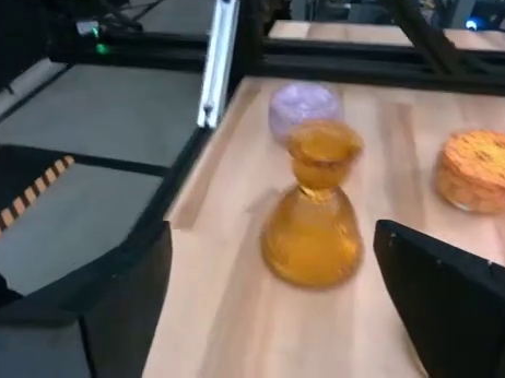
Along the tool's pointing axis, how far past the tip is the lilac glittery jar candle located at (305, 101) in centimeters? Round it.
22 cm.
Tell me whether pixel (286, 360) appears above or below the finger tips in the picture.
Below.
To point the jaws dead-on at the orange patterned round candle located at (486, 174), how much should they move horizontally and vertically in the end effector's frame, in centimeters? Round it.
15 cm to the right, then 2 cm down.
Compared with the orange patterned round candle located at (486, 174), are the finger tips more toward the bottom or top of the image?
Bottom.
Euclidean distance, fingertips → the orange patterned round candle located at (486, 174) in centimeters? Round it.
20 cm.
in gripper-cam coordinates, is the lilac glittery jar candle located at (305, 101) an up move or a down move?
Up.
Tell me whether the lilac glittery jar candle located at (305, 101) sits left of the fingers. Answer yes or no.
No.
